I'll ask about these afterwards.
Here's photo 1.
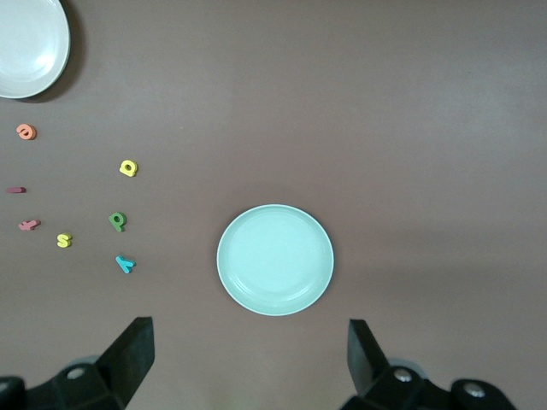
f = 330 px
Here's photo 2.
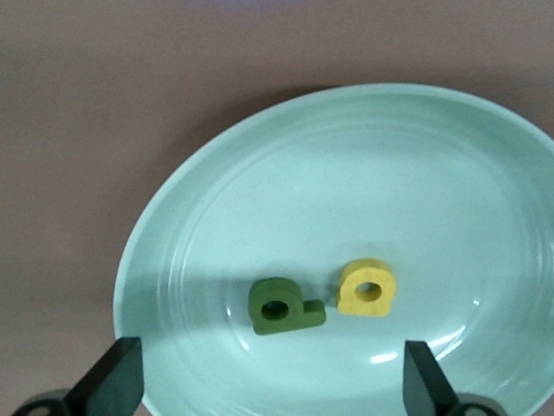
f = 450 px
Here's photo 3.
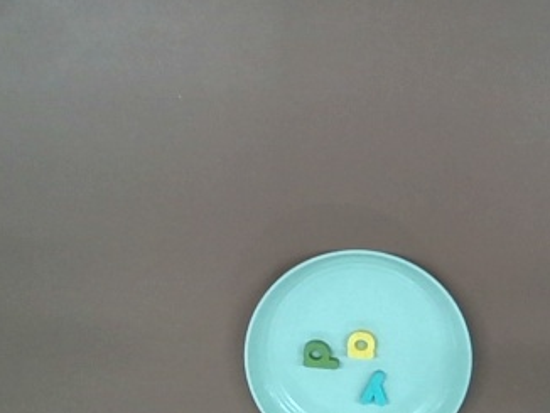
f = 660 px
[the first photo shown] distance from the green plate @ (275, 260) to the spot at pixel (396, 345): 0.28 m.
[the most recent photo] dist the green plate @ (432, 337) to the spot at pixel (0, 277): 0.40 m.
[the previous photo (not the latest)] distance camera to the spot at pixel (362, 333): 0.21 m.
